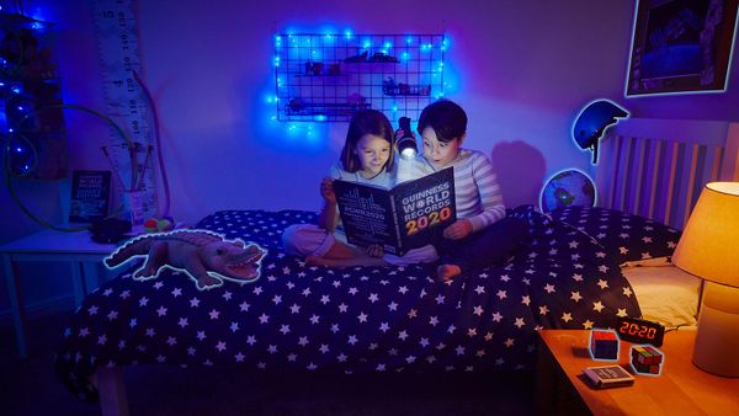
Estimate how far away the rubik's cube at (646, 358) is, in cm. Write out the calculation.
Opposite edges: (630, 360), (663, 360)
Physical size ~ 8.5 cm
Size in pixels = 663 - 630 = 33 px
Focal length ~ 490 px
Depth = focal length * physical size / size in pixels = 490 * 8.5 / 33 = 126.2 cm
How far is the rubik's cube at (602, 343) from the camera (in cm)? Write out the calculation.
Opposite edges: (604, 329), (604, 361)
Physical size ~ 8.5 cm
Size in pixels = 361 - 329 = 32 px
Depth = focal length * physical size / size in pixels = 490 * 8.5 / 32 = 130.2 cm
